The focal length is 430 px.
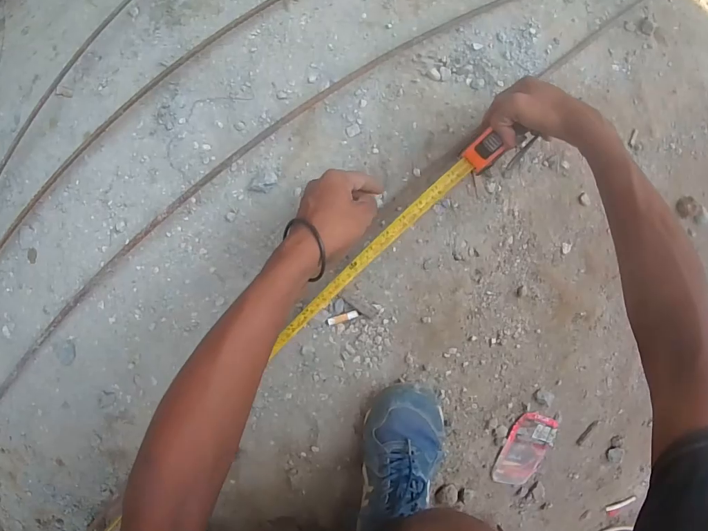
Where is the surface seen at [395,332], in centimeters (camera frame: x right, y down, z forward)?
(5.2, 8.3, 52.1)

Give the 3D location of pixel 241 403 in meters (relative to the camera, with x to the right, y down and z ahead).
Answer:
(-0.083, 0.098, 0.289)

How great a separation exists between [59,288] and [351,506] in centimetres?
49.3

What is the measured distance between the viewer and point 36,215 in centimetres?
43.1

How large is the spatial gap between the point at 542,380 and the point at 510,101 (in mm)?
396

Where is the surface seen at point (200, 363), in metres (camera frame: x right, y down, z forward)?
(-0.109, 0.066, 0.279)

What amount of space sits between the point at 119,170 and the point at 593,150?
0.509 meters

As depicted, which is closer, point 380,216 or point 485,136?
point 485,136

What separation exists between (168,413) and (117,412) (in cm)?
32.1

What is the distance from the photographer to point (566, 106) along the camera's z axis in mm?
337

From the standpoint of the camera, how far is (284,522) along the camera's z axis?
522mm

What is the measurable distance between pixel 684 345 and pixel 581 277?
0.328 metres

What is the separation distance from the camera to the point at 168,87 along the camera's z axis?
1.462ft

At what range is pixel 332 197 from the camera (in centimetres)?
38.4

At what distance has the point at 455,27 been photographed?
474mm

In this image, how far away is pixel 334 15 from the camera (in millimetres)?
465

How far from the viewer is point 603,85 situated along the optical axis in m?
0.506

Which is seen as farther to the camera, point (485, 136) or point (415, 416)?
point (415, 416)

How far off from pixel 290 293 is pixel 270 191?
19.1cm

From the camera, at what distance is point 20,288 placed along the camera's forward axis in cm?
43.4
